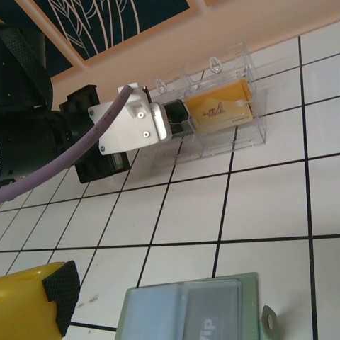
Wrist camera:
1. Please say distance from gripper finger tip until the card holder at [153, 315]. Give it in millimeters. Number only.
236
